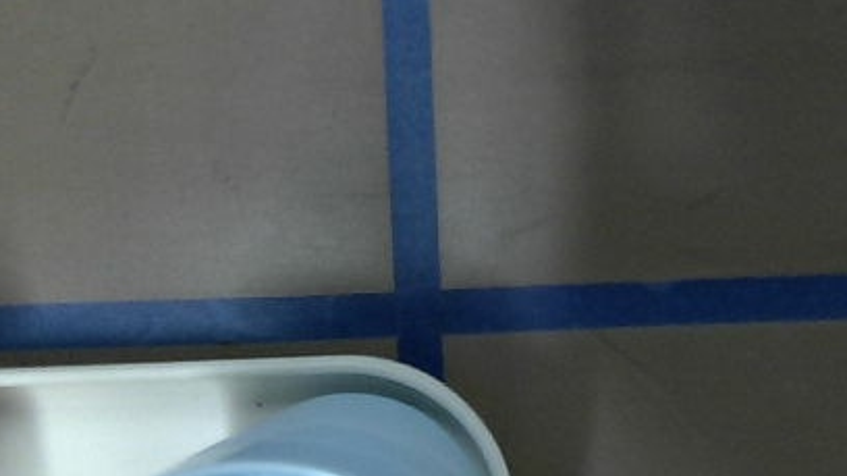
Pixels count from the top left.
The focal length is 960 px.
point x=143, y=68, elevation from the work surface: 0 millimetres
